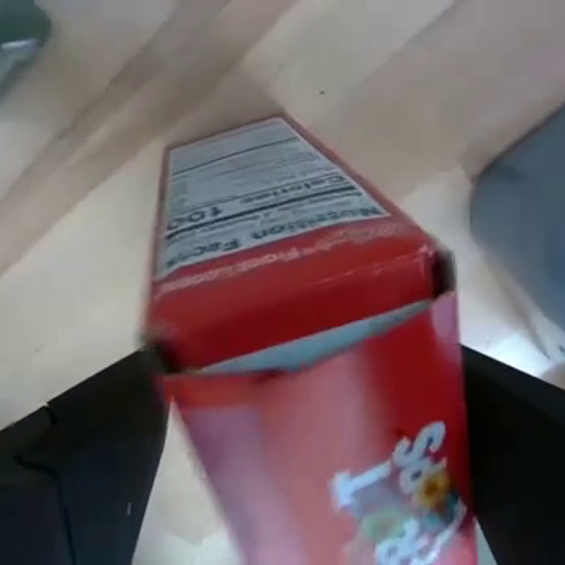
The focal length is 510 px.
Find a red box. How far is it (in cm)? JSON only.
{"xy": [311, 377], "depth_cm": 6.1}
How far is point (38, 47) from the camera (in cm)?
13.4
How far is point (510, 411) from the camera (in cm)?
7.7
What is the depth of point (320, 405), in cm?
6.3
